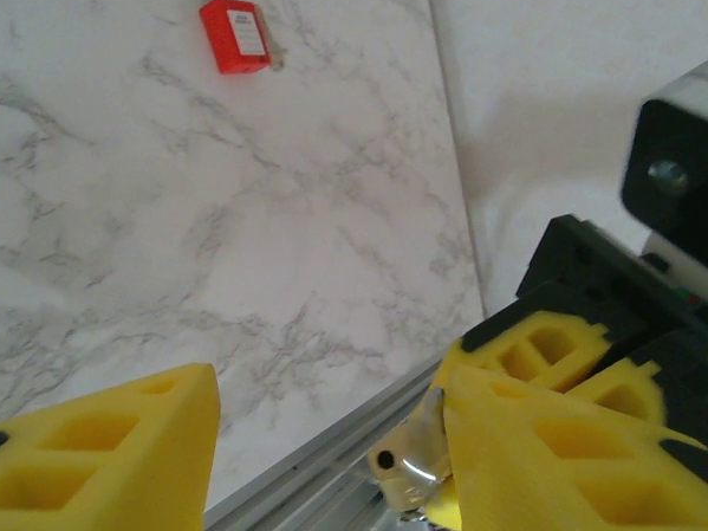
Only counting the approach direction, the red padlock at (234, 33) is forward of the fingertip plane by 273 mm.
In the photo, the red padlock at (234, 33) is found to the left of the gripper.
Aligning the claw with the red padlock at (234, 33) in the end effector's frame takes 70 mm left and 44 mm up.
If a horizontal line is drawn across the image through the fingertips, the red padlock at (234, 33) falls above it.
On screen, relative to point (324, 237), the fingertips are lower.
